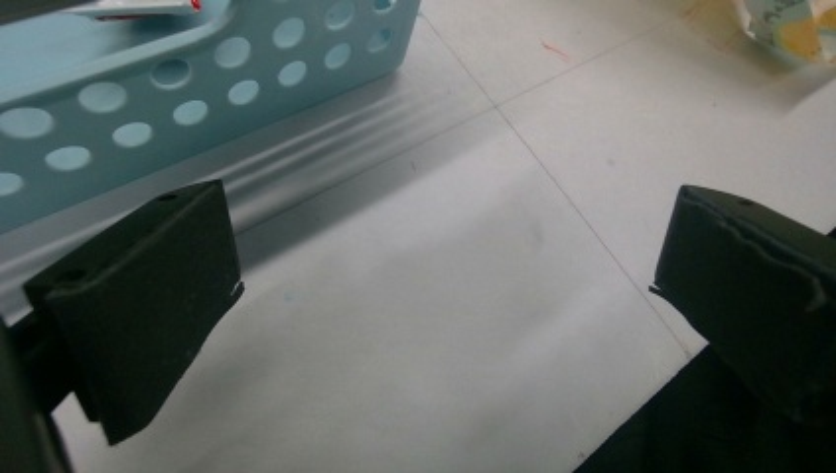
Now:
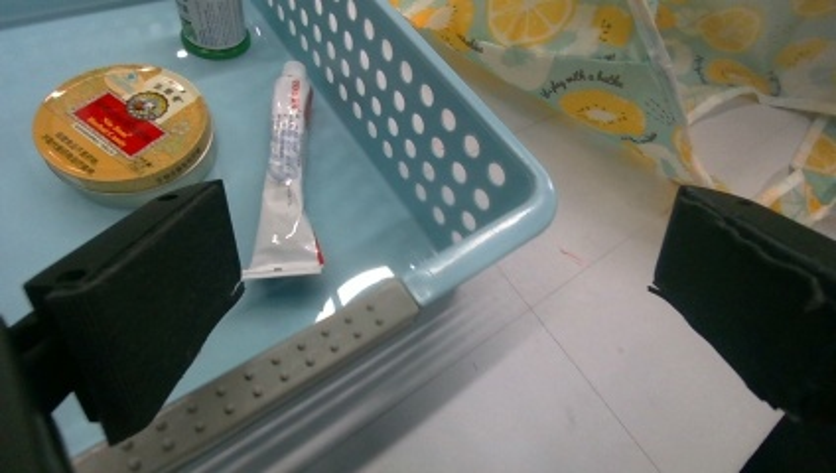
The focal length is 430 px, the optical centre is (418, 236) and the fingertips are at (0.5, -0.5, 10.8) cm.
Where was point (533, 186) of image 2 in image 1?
out of view
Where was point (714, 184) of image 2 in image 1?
out of view
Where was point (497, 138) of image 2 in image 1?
out of view
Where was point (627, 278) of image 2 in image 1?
[628, 83]
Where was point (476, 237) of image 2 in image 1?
out of view
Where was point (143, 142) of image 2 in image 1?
out of view
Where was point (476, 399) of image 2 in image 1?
[411, 203]
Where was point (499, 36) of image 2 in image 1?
out of view
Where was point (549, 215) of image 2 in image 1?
out of view
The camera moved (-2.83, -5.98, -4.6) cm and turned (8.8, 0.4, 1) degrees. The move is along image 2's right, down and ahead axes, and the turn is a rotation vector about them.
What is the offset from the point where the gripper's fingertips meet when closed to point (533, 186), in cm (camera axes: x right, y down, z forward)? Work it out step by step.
Match in image 1: out of view, so can't triangulate
Depth ≈ 14.2 cm
Right of the camera = (x − centre x) × depth / focal length = (533 − 418) × 14.2 / 430 = 3.8 cm
Down from the camera = (y − centre y) × depth / focal length = (186 − 236) × 14.2 / 430 = -1.7 cm
From the fingertips = (right, down, depth) − fingertips = (3.8, -1.7, 14.2) − (0.5, -0.5, 10.8) = (3.3, -1.2, 3.4) cm
Is that point where the fingertips would close? no
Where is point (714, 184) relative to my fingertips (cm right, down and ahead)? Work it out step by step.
Match in image 1: out of view, so can't triangulate
Depth ≈ 26.3 cm
Right of the camera ≈ 18.4 cm
Down from the camera ≈ -3.2 cm
From the fingertips = (right, down, depth) − fingertips = (18.4, -3.2, 26.3) − (0.5, -0.5, 10.8) = (17.9, -2.7, 15.5) cm
Is that point where the fingertips would close? no
